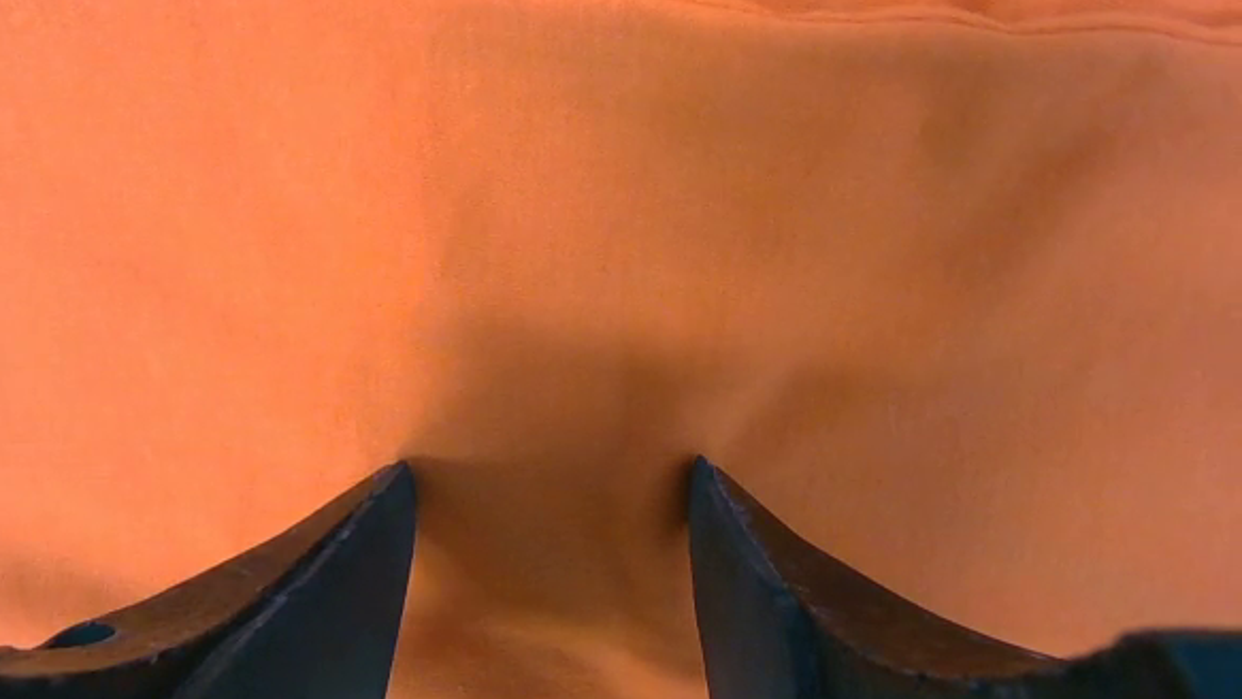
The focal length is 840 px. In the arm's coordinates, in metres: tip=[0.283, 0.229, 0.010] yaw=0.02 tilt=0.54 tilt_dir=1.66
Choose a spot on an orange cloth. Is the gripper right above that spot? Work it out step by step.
Orange cloth: at (544, 190)
Where the gripper would land: (547, 485)
Error right in the image ≈ 0.000 m
Error up in the image ≈ 0.052 m
Image right, in the arm's axes = (cos(yaw), sin(yaw)) = (cos(0.02), sin(0.02)) = (1.000, 0.020)
Image up, in the arm's axes = (-sin(yaw), cos(yaw)) = (-0.020, 1.000)
Move = error right × image right + error up × image up = 0.000 × (1.000, 0.020) + 0.052 × (-0.020, 1.000) = (-0.001, 0.052) m
New position = tip + move = (0.283, 0.229) + (-0.001, 0.052) = (0.282, 0.281) m
Length of the move = √((-0.001)² + 0.052²) = 0.052 m
Lined up (within 0.02 m)? 0.052 ≥ 0.02, so no
